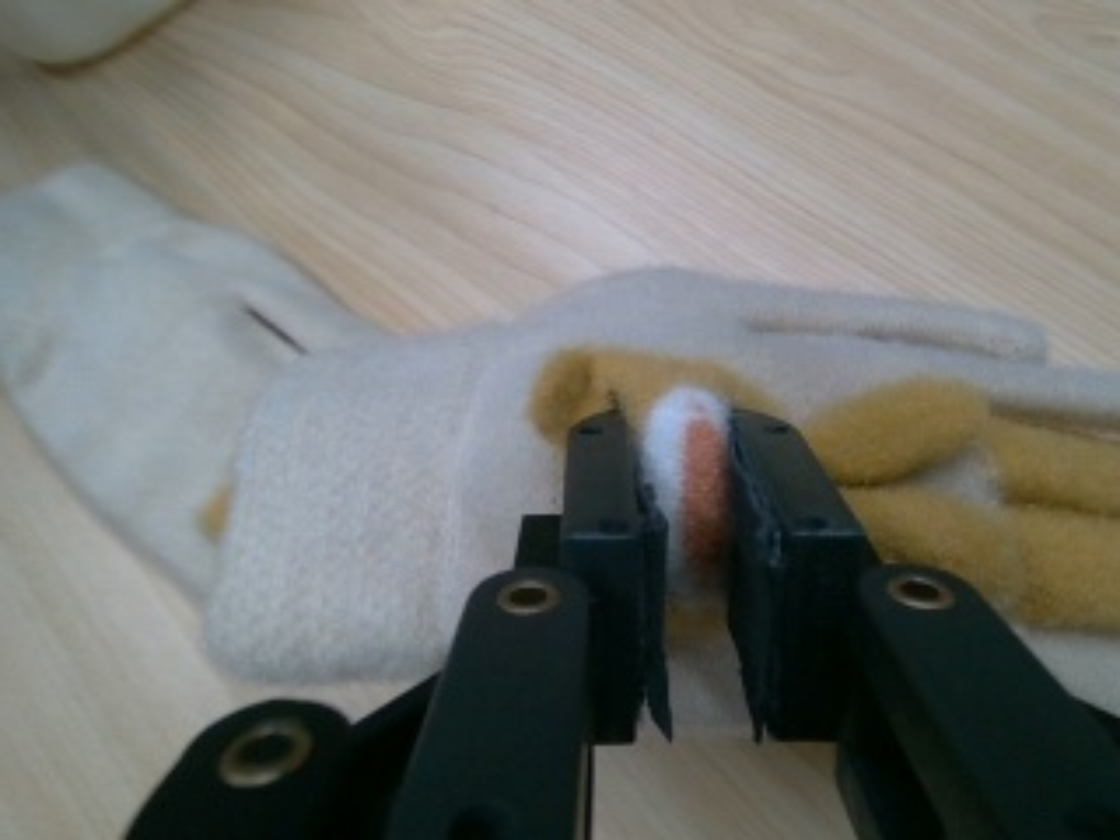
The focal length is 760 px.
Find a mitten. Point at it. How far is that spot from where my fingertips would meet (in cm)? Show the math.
Where the fingertips would meet: at (671, 464), depth ≈ 11.2 cm
Mitten: at (131, 316), depth ≈ 23.1 cm
Forward = object depth - fingertip depth = 23.1 - 11.2 = 11.9 cm
Right of the fingertips ≈ -15.5 cm
Down from the fingertips ≈ -3.8 cm
Straight-line distance = √(forward² + right² + down²) = √(11.9² + (-15.5)² + (-3.8)²) = 19.9 cm
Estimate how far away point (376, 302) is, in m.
0.245
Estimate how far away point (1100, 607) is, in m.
0.117
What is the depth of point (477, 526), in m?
0.118
